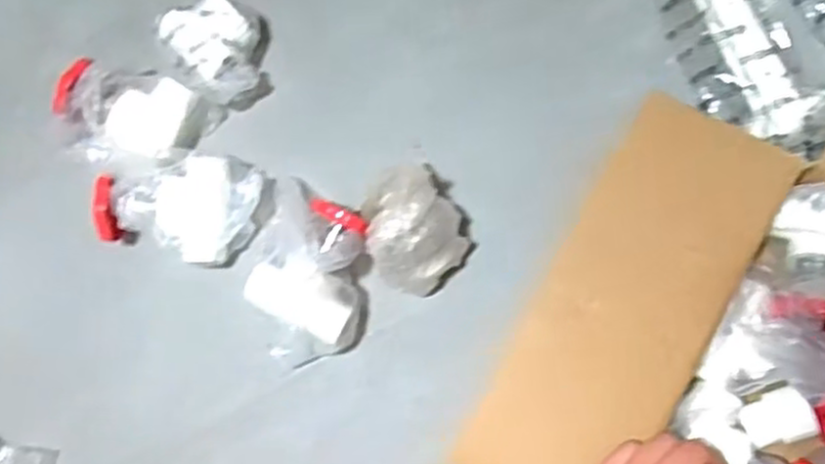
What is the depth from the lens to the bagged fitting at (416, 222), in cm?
50.4
